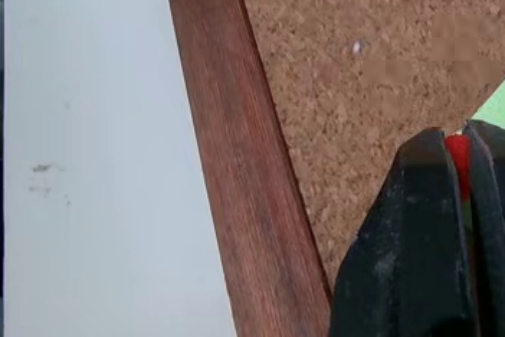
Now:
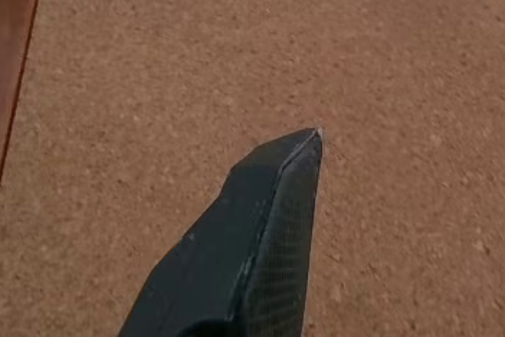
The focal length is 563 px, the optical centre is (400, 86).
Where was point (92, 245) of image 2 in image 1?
out of view
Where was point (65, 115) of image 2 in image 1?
out of view
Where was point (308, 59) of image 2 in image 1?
out of view
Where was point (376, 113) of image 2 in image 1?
out of view
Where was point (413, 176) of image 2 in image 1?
out of view
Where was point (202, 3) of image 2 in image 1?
out of view
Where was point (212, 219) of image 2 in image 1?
on the gripper
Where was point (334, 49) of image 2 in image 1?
out of view
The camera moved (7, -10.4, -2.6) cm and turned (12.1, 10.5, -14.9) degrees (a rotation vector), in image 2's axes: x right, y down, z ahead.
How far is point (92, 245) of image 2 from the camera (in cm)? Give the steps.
Same point in image 1: out of view, so can't triangulate
Depth by eye ~ 20.2 cm
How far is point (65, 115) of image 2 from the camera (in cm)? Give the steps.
Same point in image 1: out of view, so can't triangulate
Depth by eye ~ 23.7 cm
